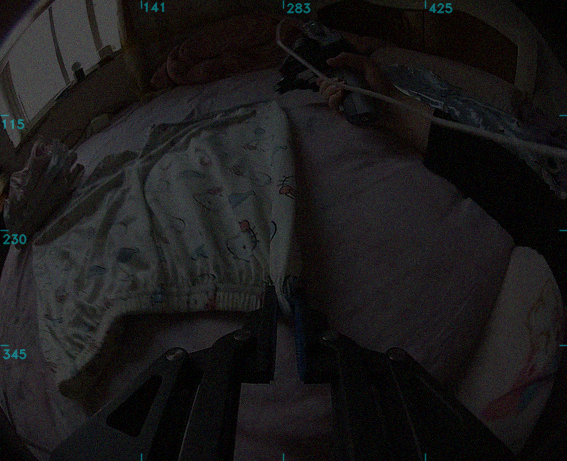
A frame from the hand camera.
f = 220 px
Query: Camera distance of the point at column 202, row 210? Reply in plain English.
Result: The depth of the point at column 202, row 210 is 18.6cm.
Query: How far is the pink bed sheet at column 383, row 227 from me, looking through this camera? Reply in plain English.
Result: The estimated depth of the pink bed sheet at column 383, row 227 from the camera is 15.8cm.
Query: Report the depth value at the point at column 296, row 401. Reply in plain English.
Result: The range from the camera to the point at column 296, row 401 is 9.2cm.
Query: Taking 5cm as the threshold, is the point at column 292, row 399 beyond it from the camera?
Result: Yep.
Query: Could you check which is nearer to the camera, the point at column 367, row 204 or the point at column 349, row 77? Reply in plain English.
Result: Comparing how far the point at column 367, row 204 and the point at column 349, row 77 are from the camera, the nearer is the point at column 367, row 204.
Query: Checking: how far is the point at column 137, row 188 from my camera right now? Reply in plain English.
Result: The point at column 137, row 188 has a depth from the camera of 23.1cm.
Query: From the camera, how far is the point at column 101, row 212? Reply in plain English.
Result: From the lens, the point at column 101, row 212 is about 21.8cm away.
